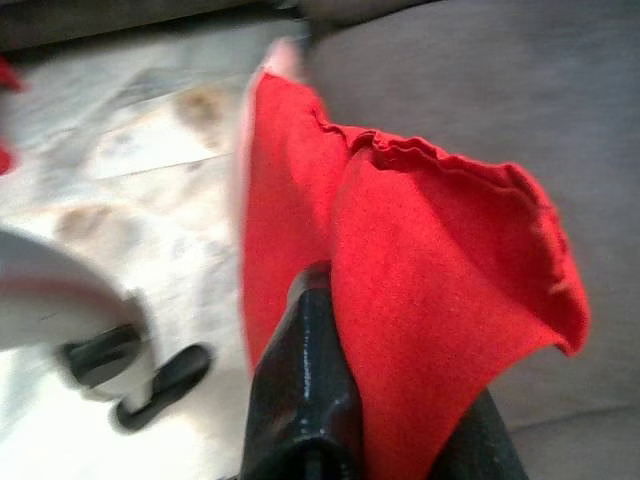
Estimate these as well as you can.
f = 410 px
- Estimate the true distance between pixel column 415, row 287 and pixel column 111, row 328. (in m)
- ~0.39 meters
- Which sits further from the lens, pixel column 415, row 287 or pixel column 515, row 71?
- pixel column 515, row 71
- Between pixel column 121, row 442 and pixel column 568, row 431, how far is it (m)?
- ~0.68 meters
